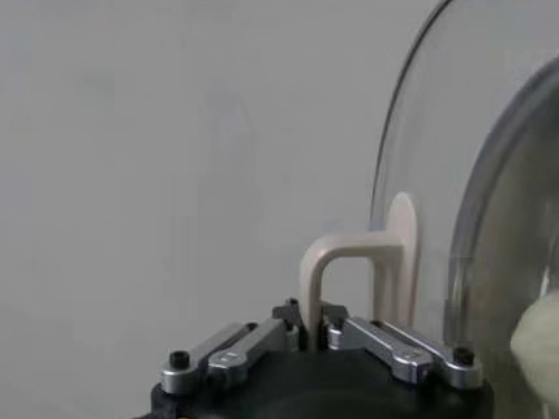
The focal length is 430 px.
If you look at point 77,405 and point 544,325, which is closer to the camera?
point 544,325

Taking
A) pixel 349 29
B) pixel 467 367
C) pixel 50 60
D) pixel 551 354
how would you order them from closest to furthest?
1. pixel 467 367
2. pixel 551 354
3. pixel 349 29
4. pixel 50 60

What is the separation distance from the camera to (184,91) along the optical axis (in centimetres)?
51.8

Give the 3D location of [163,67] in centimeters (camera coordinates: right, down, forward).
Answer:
(-14.0, -17.2, 51.9)

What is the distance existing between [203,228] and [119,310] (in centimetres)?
15.2

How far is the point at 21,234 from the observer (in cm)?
55.1

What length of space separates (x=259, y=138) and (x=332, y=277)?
18.8 cm

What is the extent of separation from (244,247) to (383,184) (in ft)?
0.606

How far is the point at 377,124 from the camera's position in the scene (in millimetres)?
505

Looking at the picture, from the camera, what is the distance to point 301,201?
1.682 feet

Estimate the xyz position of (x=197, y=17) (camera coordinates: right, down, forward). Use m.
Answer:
(-0.098, -0.229, 0.510)

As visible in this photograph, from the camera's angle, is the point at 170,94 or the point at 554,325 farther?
the point at 170,94

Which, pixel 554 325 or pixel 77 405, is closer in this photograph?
pixel 554 325

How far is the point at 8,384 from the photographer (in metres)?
0.558

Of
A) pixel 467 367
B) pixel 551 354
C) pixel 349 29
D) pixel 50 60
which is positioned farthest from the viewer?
pixel 50 60

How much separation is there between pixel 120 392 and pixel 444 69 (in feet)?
1.864

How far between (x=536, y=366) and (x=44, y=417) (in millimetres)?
576

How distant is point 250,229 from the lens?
518 mm

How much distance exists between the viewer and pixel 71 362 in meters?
0.549

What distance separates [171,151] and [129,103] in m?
0.080

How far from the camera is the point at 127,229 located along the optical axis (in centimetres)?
53.5

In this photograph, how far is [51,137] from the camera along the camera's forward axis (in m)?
0.543

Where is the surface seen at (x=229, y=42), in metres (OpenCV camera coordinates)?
(-0.059, -0.199, 0.510)
